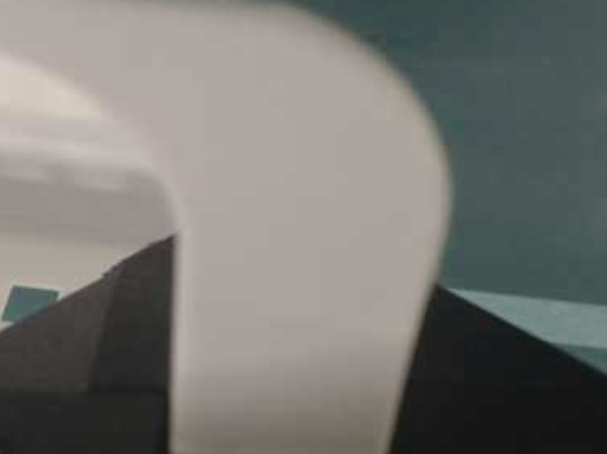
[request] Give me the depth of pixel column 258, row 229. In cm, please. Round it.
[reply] ~8 cm.
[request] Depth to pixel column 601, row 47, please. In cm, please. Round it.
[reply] ~22 cm.
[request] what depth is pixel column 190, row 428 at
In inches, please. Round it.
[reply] ~4 in.
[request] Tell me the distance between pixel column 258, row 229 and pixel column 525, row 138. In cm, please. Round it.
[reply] ~16 cm.
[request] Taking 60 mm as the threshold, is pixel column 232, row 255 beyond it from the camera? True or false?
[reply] True.
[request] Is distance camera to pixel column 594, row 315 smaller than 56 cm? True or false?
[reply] True.
